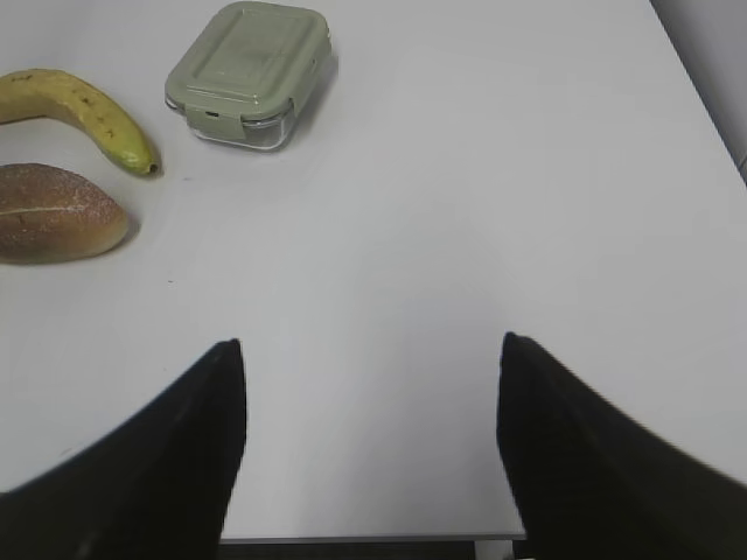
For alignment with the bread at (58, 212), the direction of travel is left.
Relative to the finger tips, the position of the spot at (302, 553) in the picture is lower.
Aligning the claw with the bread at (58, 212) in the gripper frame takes 20.0 centimetres left and 5.6 centimetres down.
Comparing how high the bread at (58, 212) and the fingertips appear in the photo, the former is higher.
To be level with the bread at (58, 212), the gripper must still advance 26.4 centimetres.
